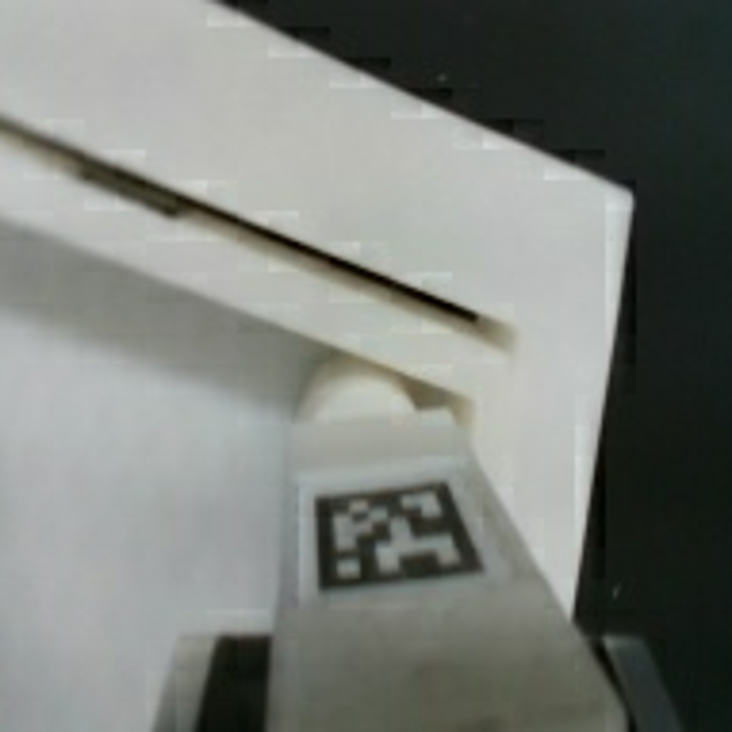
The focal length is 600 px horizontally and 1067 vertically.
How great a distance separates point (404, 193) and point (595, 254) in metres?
0.040

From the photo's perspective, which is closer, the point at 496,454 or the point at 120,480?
the point at 496,454

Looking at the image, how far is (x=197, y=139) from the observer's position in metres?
0.113

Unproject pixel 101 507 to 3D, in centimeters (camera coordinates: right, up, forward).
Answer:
(-6.3, -1.9, 14.5)

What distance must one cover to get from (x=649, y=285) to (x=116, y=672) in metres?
0.143

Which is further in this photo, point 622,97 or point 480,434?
point 622,97

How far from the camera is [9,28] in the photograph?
109mm

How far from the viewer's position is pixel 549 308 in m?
0.122

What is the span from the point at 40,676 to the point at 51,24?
88mm

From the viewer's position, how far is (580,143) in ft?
0.487

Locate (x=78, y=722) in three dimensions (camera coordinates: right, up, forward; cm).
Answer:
(-7.0, -4.9, 14.9)

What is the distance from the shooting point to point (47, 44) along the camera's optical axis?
11.0 centimetres

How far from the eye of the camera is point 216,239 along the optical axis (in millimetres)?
115

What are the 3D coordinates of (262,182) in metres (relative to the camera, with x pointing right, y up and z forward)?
(-0.020, 0.020, 0.115)

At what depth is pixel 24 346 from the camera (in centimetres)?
14.0

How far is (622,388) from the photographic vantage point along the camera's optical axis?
6.11 inches

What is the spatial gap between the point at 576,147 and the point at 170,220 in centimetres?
9.6

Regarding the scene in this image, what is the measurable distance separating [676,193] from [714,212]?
0.035 feet

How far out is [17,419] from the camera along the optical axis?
5.56 inches
